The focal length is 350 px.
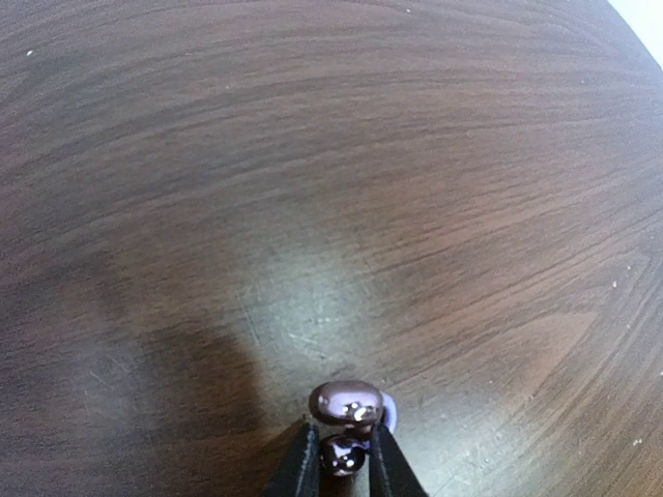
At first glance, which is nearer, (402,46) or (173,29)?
(173,29)

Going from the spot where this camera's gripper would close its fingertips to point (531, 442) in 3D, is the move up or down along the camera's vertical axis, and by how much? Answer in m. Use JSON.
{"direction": "down", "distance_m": 0.020}

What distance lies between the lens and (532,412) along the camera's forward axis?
0.115 m

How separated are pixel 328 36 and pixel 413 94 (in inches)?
1.98

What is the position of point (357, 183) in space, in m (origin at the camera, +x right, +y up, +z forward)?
(0.006, 0.027, 0.123)

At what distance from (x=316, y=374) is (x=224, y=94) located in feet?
0.356

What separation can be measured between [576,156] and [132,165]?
22.0 centimetres

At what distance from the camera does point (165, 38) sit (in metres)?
0.124

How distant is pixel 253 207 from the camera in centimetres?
11.2

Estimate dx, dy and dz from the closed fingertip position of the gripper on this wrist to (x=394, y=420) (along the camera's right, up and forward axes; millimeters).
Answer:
(16, 2, 8)

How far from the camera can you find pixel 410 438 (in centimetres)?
10.2

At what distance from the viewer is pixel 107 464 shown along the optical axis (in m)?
0.078

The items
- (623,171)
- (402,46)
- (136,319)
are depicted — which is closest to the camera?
(136,319)

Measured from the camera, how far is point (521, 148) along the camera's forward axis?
152 mm

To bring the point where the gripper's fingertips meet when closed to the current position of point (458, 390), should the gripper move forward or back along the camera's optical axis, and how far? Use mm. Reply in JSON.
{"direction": "forward", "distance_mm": 17}

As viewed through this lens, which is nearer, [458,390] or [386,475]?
[386,475]

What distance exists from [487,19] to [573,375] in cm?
22.6

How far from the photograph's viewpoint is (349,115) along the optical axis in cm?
13.2

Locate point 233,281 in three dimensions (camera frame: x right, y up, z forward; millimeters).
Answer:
(-33, -7, 104)

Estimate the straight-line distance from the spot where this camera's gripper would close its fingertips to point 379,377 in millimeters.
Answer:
23

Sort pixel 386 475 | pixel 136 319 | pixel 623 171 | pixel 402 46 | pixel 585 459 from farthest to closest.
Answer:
pixel 623 171, pixel 402 46, pixel 585 459, pixel 136 319, pixel 386 475

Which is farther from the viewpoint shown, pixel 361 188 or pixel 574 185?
pixel 574 185

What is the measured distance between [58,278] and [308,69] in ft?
0.414

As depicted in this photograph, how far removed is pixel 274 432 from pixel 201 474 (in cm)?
2.7

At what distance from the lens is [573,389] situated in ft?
0.400

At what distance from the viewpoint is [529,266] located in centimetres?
13.2

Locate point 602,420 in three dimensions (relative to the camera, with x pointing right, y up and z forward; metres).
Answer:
(0.125, -0.077, 0.122)
